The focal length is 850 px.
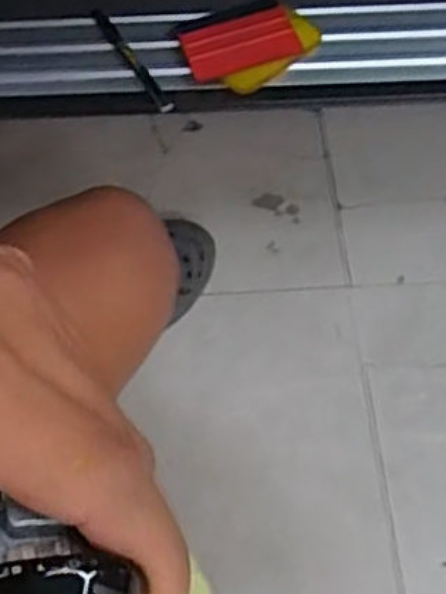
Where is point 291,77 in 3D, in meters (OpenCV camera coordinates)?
(0.059, -0.188, 0.723)

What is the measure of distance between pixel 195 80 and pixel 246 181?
0.35 metres

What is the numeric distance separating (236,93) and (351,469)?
0.44 meters

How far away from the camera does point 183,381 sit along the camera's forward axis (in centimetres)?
96.1

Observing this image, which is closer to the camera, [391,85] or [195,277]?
[391,85]

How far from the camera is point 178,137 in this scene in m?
1.08

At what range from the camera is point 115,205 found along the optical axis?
530 millimetres

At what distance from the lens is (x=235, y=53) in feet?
2.36

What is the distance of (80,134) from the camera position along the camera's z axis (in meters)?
1.07

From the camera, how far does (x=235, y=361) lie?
3.225 feet

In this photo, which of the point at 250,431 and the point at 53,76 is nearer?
the point at 53,76

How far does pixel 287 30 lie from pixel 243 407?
0.43 metres

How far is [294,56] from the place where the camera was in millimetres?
719

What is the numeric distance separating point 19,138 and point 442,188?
0.54 metres

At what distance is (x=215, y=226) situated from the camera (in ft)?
3.43

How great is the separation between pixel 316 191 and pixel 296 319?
171 mm

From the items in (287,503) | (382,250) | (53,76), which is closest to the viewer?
(53,76)

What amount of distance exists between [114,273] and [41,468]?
350 millimetres

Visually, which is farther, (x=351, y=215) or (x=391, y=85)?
(x=351, y=215)

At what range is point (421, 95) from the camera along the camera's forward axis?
0.75 meters

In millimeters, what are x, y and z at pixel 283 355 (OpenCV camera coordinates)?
(68, 66, 991)

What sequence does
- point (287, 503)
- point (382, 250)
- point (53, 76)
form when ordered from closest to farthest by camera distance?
1. point (53, 76)
2. point (287, 503)
3. point (382, 250)

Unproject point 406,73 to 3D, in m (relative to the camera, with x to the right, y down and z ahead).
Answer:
(0.158, -0.193, 0.734)
